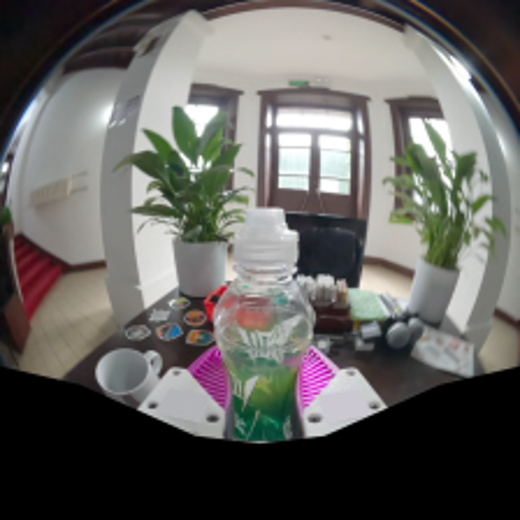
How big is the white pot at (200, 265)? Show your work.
Actual size ~ 12.9 cm
Edges: (177, 268), (224, 268)
Apparent size = 224 - 177 = 47 px
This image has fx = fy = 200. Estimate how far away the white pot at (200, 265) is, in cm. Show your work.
Distance = focal length * actual size / apparent size = 200 * 12.9 / 47 = 54.9 cm
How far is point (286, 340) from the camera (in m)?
0.08
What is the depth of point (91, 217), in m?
2.21
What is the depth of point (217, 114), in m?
0.40
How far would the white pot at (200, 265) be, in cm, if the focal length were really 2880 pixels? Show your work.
Distance = focal length * actual size / apparent size = 2880 * 12.9 / 47 = 790.5 cm
